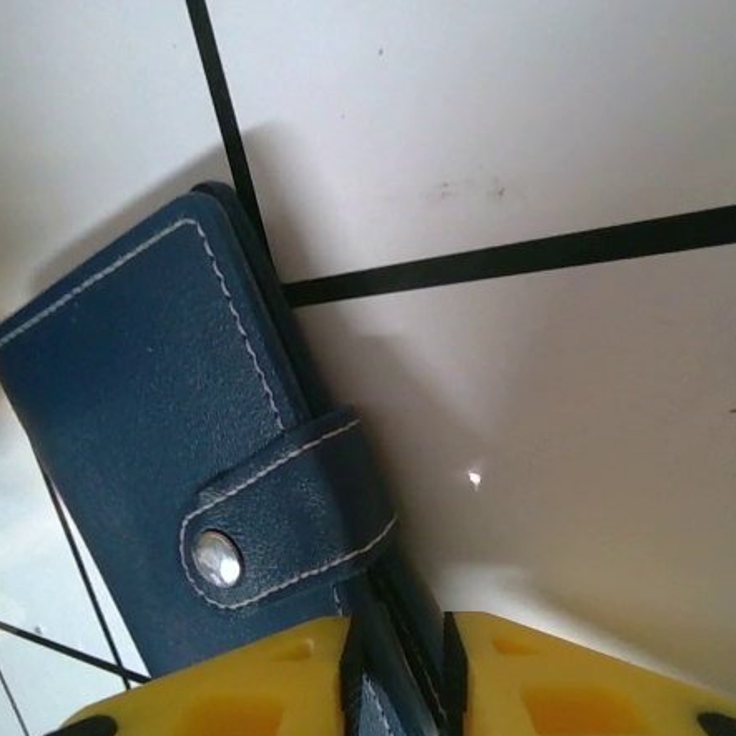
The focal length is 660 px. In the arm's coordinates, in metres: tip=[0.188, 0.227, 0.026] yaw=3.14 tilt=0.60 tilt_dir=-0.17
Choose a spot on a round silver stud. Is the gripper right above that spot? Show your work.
Round silver stud: at (216, 557)
Where the gripper would land: (460, 585)
Error right in the image ≈ -0.033 m
Error up in the image ≈ 0.006 m
Image right, in the arm's axes = (cos(yaw), sin(yaw)) = (cos(3.14), sin(3.14)) = (-1.000, 0.002)
Image up, in the arm's axes = (-sin(yaw), cos(yaw)) = (-0.002, -1.000)
Move = error right * image right + error up * image up = -0.033 * (-1.000, 0.002) + 0.006 * (-0.002, -1.000) = (0.033, -0.006) m
New position = tip + move = (0.188, 0.227) + (0.033, -0.006) = (0.221, 0.221) m
Distance to move = sqrt(0.033^2 + (-0.006)^2) = 0.034 m
Lined up (within 0.02 m)? 0.034 >= 0.02, so no
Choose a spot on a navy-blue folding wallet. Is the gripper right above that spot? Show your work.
Navy-blue folding wallet: at (158, 374)
Where the gripper would land: (460, 585)
Error right in the image ≈ -0.045 m
Error up in the image ≈ 0.034 m
Image right, in the arm's axes = (cos(yaw), sin(yaw)) = (cos(3.14), sin(3.14)) = (-1.000, 0.002)
Image up, in the arm's axes = (-sin(yaw), cos(yaw)) = (-0.002, -1.000)
Move = error right * image right + error up * image up = -0.045 * (-1.000, 0.002) + 0.034 * (-0.002, -1.000) = (0.045, -0.034) m
New position = tip + move = (0.188, 0.227) + (0.045, -0.034) = (0.233, 0.193) m
Distance to move = sqrt(0.045^2 + (-0.034)^2) = 0.056 m
Lined up (within 0.02 m)? 0.056 >= 0.02, so no
